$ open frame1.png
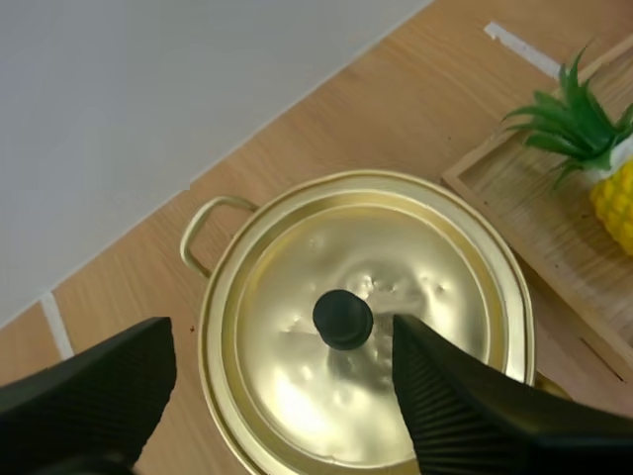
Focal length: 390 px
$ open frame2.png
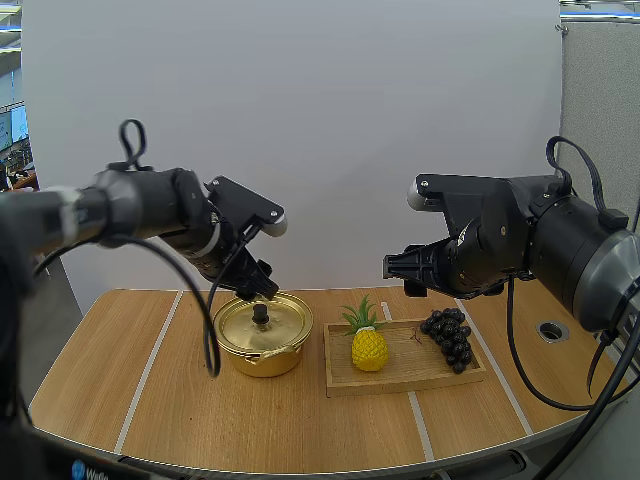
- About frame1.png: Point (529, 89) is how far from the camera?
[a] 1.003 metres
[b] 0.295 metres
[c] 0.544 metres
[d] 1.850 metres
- b
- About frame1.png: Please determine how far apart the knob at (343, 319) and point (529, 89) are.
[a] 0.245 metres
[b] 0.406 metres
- a
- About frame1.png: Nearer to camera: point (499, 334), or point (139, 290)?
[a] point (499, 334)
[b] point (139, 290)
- a
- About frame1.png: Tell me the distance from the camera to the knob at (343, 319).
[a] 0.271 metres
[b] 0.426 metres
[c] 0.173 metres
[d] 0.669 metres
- c
